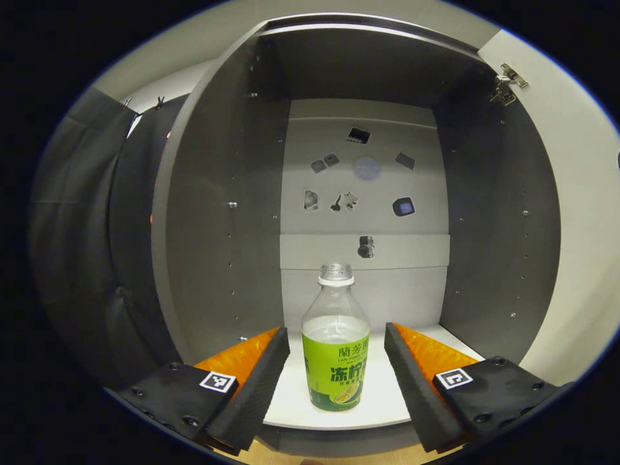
(1) Depth reading at the grey cabinet at (225, 214), in centimetres? Round it.
Solution: 20
(2) How far does the camera sit from the spot at (434, 356), in centimetres? Round it.
Solution: 8
(3) How much further from the camera does the spot at (273, 314) appear to be than the spot at (193, 254), in centimetres? Round it.
Solution: 20
(4) camera to the spot at (216, 290) distance pls
(Unit: centimetres) Round it.
Solution: 17
